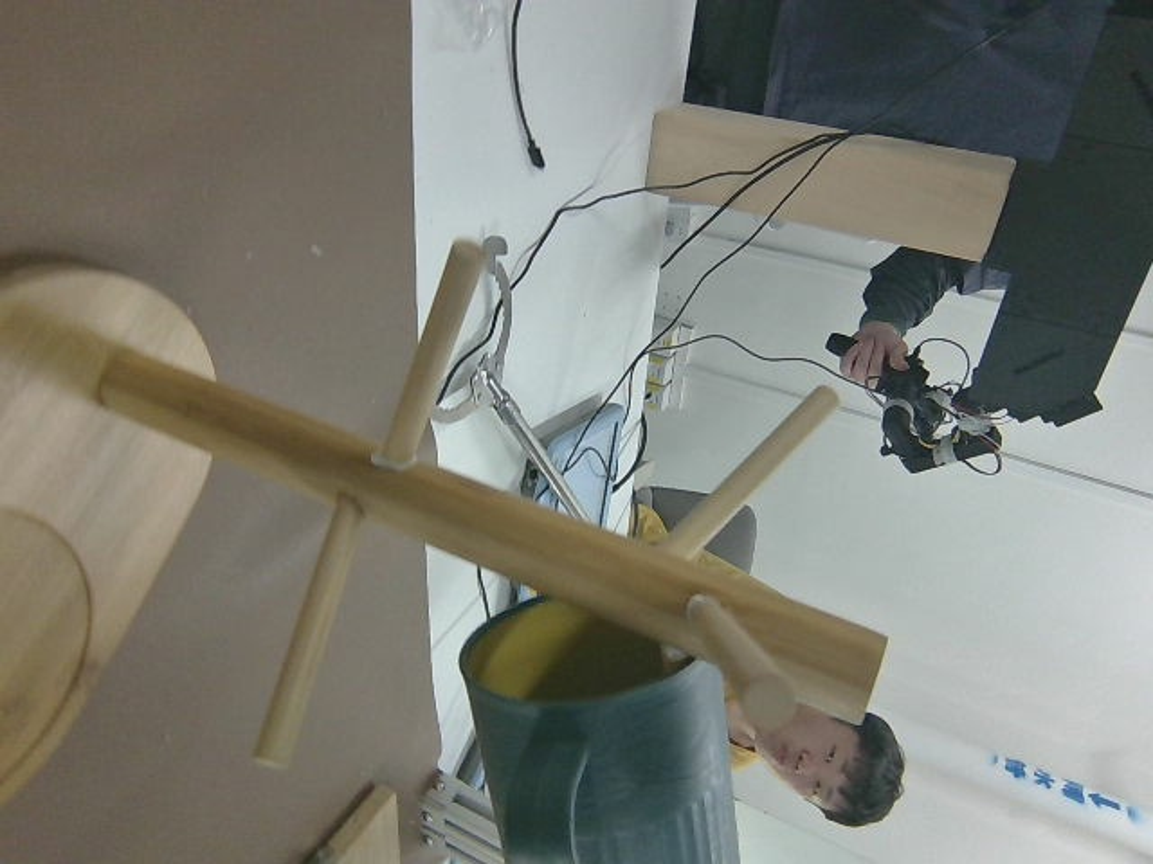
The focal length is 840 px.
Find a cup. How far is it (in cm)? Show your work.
Position in the image: (602, 738)
Endpoints: (479, 743), (725, 723)
Size in pixels = √((725 − 479)² + (743 − 723)²) = 247 px
Physical size ≈ 7.0 cm
Distance from the camera = focal length × physical size / size in pixels = 840 × 7.0 / 247 = 23.8 cm
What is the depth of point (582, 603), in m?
0.238
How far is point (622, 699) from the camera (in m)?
0.220
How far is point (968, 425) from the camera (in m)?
1.045
